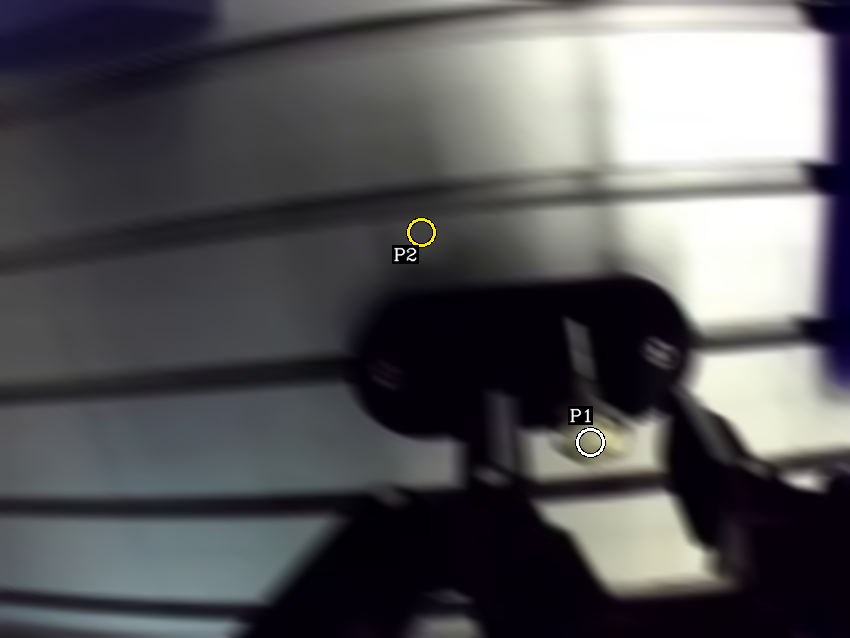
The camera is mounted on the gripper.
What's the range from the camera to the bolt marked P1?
7.1 in
